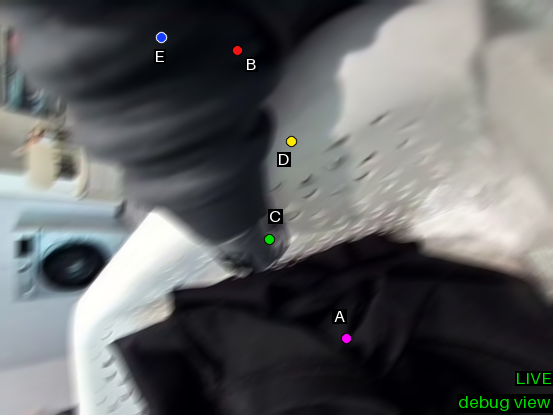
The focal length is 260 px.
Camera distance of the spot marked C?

0.095 m

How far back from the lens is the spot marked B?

0.042 m

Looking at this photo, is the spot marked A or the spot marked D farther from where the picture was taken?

the spot marked A

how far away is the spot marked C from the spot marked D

0.037 m

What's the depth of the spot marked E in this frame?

0.036 m

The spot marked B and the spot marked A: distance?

0.127 m

